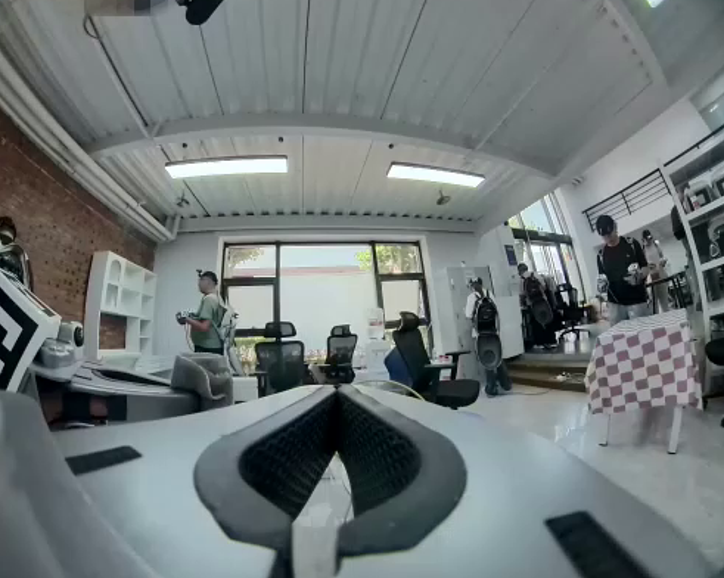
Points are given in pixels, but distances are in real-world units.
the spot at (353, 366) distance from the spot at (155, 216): 405cm
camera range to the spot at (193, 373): 15cm
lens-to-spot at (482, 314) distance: 261cm
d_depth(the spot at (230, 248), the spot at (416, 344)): 133cm
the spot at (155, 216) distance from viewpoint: 262cm
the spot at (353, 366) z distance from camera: 340cm
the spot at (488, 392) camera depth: 260cm
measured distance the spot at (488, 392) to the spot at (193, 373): 329cm
